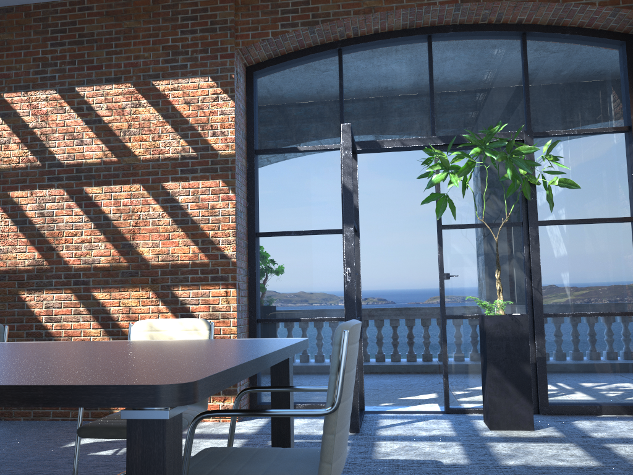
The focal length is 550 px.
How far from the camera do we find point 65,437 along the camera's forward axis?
14.1 ft

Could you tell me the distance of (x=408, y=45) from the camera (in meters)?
5.30

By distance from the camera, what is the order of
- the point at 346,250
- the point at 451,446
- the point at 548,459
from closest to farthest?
1. the point at 548,459
2. the point at 451,446
3. the point at 346,250

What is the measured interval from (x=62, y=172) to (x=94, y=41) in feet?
4.25

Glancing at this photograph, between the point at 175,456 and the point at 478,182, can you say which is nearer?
the point at 175,456

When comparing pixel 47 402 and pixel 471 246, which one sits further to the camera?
pixel 471 246

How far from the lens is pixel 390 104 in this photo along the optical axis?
207 inches

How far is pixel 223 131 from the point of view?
498 cm

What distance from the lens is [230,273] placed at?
486 centimetres

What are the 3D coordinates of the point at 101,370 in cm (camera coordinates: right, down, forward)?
(-60, 31, 153)

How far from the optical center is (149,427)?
1.30 meters

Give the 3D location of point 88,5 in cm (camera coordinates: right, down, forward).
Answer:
(-220, -244, 528)

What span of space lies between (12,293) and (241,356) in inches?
163

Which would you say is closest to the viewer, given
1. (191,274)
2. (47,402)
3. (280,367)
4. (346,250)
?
(47,402)

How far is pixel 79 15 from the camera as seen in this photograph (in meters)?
5.28

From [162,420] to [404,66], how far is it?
186 inches

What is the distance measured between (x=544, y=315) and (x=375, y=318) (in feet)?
12.3

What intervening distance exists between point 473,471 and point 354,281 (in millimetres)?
1676

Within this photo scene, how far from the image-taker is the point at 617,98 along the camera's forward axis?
4.98 metres

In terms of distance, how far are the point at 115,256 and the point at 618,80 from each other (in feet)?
16.0

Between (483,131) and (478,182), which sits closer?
(483,131)

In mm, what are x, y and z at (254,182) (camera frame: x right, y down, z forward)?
(-602, -742, 5310)

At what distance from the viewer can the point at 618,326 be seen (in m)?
4.82
